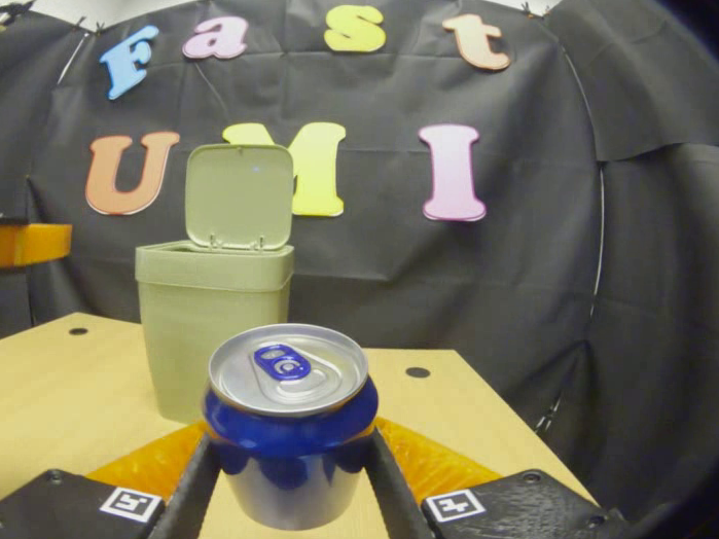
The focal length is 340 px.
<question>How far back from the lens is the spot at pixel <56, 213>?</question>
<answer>Its depth is about 68.3 centimeters.</answer>
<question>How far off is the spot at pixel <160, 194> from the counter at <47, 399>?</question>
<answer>approx 68.5 centimeters</answer>
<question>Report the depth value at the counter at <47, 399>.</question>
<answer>Roughly 31.9 centimeters.</answer>
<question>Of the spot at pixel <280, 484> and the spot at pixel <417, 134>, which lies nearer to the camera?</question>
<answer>The spot at pixel <280, 484>, I think.</answer>
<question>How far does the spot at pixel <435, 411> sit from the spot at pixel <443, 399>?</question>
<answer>approx 5.4 centimeters</answer>
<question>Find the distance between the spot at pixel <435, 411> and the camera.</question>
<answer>Roughly 52.6 centimeters.</answer>
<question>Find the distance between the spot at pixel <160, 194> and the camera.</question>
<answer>The camera is 78.1 centimeters from the spot at pixel <160, 194>.</answer>
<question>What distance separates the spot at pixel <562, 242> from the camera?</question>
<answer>The spot at pixel <562, 242> sits about 78.7 centimeters away.</answer>
